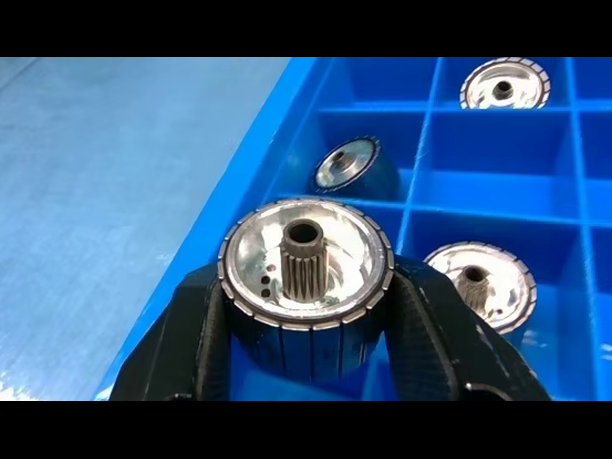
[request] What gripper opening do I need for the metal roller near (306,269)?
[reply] Just about 3.2 cm.
